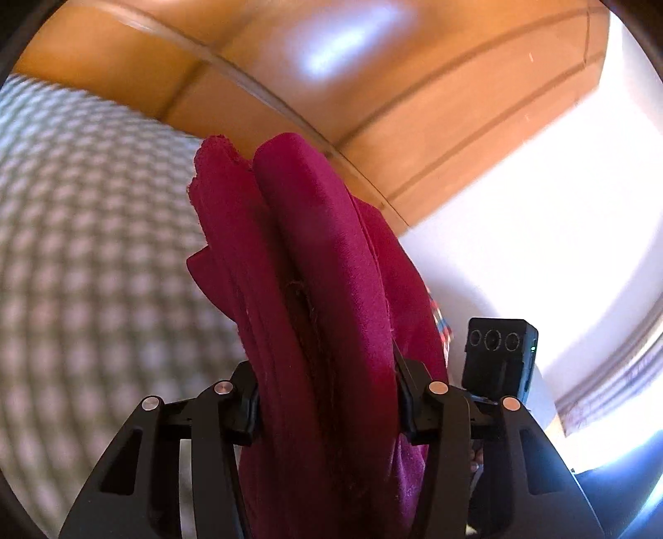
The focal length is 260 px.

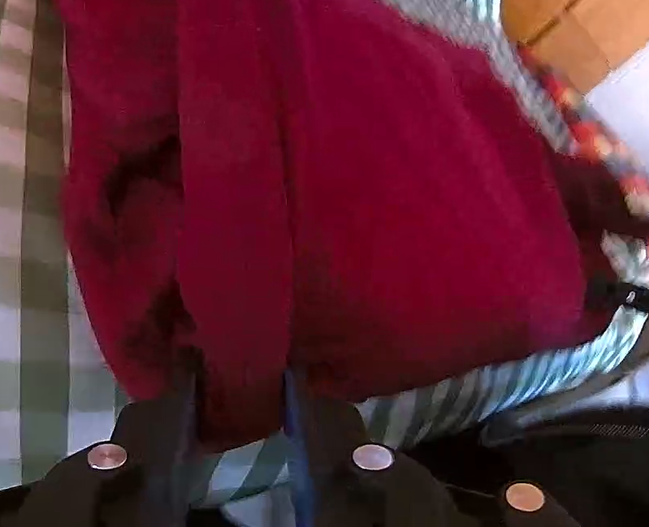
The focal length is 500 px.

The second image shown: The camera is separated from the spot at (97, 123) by 12.1 centimeters.
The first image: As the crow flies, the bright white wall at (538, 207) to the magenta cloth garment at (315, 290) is 128.1 centimeters.
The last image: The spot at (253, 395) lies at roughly 10.7 centimeters from the camera.
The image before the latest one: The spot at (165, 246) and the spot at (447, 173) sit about 93.7 centimeters from each other.
